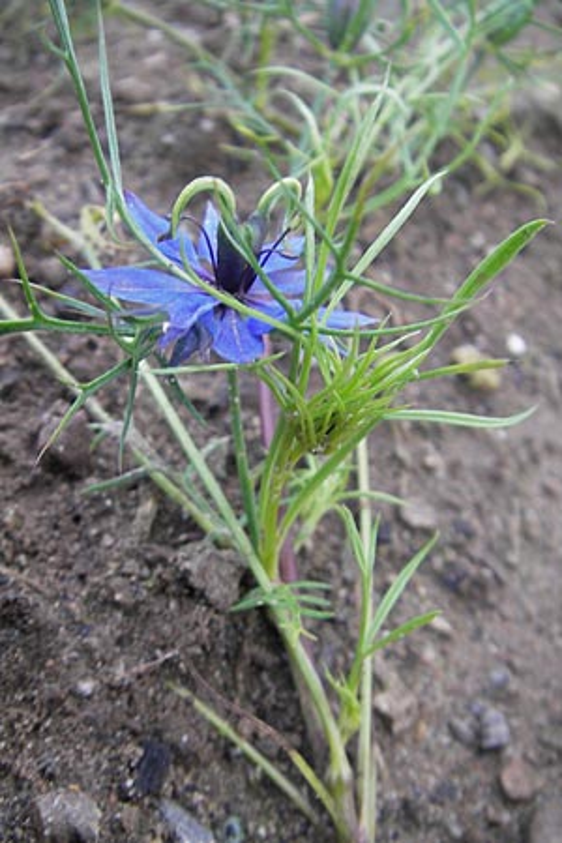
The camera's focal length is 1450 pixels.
The narrow green leaf located at 398,591 — real length?

0.7 in

What's the depth to the narrow green leaf located at 398,591?
A: 8.5 in
B: 24.3 in
C: 14.3 in

A

wondering how long the blue flower located at 220,272 is
A: 1.5 in
B: 0.9 in

A

